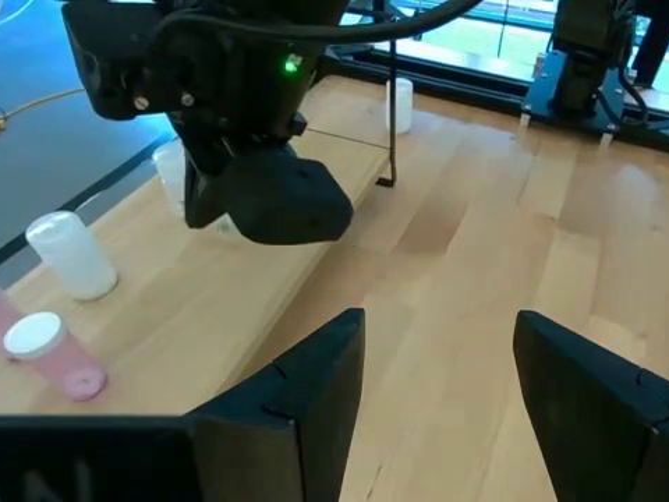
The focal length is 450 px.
**real length of the white bottle?**
6.6 cm

